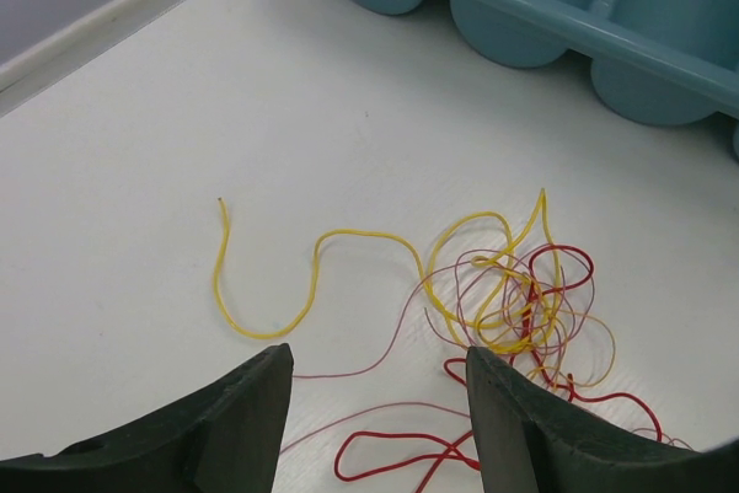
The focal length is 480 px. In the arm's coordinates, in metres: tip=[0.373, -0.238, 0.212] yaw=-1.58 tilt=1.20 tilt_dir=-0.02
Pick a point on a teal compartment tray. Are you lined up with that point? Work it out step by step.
Teal compartment tray: pixel (676, 62)
Going straight down, the gripper lands at: (384, 411)
Error right in the picture ~ 0.192 m
Error up in the picture ~ 0.213 m
Picture right, in the arm's axes = (cos(yaw), sin(yaw)) = (cos(-1.58), sin(-1.58)) = (-0.009, -1.000)
Picture up, in the arm's axes = (-sin(yaw), cos(yaw)) = (1.000, -0.009)
Move = error right * picture right + error up * picture up = 0.192 * (-0.009, -1.000) + 0.213 * (1.000, -0.009) = (0.211, -0.194) m
Goal = tip + move = (0.373, -0.238) + (0.211, -0.194) = (0.584, -0.432) m
Length of the move = sqrt(0.211**2 + (-0.194)**2) = 0.287 m
Lined up (within 0.02 m)? 0.287 >= 0.02, so no
